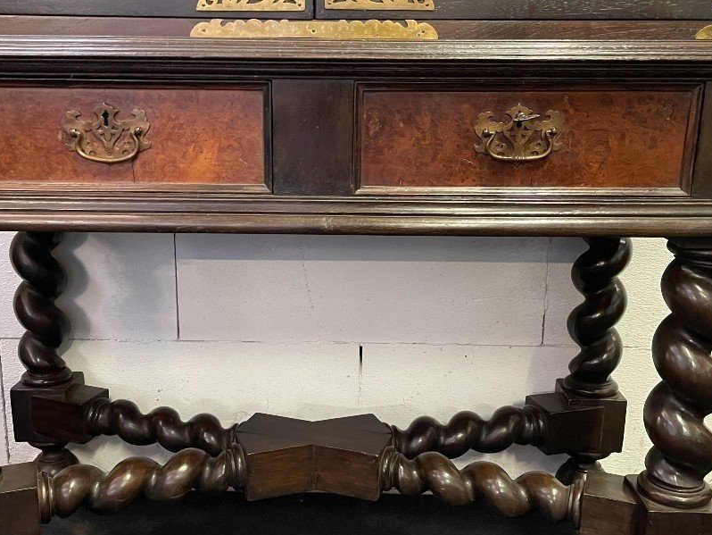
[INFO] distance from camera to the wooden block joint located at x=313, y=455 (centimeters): 139.1
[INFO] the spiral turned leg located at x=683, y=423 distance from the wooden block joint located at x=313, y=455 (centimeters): 48.7
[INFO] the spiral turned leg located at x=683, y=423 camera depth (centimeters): 121.6
